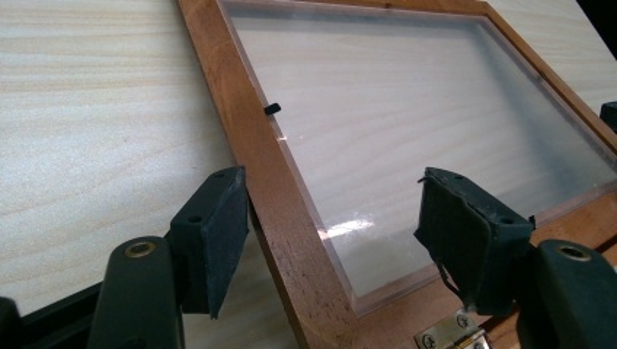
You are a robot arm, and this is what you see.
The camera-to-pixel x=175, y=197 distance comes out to 13 centimetres.
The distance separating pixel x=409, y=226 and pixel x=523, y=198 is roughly 10 centimetres.
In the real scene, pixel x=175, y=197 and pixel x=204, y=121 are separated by 4 centimetres, point to point.
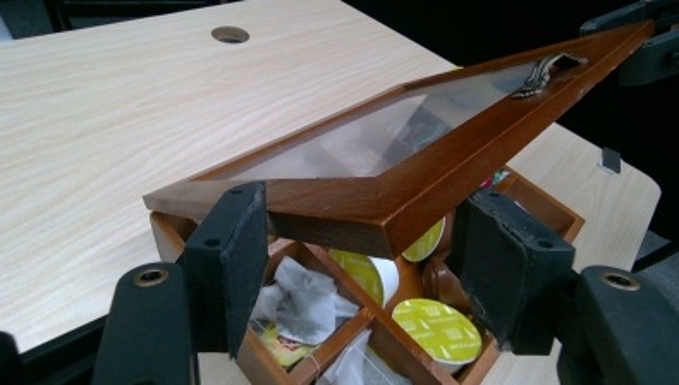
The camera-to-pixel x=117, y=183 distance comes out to 29 centimetres.
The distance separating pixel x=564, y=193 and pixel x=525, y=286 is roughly 39 centimetres.
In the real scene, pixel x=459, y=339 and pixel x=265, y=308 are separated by 11 centimetres, point to point.
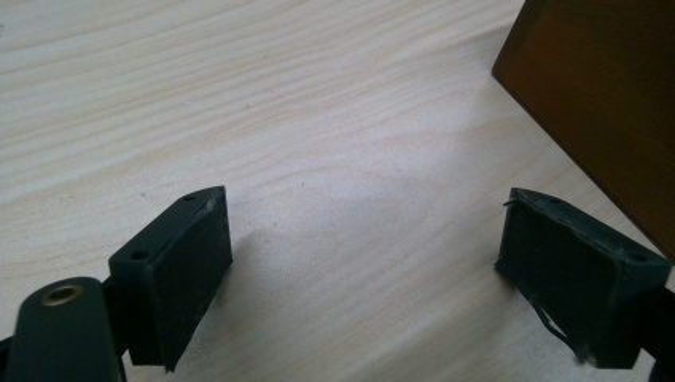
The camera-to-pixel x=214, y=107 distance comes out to 13 centimetres.
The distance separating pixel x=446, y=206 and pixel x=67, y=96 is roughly 15 centimetres.
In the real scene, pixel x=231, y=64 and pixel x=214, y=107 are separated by 2 centimetres, point to point.
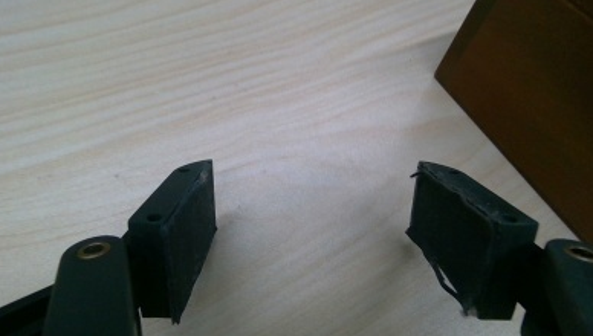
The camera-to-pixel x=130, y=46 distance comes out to 15 centimetres.
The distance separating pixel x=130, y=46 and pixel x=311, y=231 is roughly 12 centimetres.
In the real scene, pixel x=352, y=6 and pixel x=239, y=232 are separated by 13 centimetres, point to point.
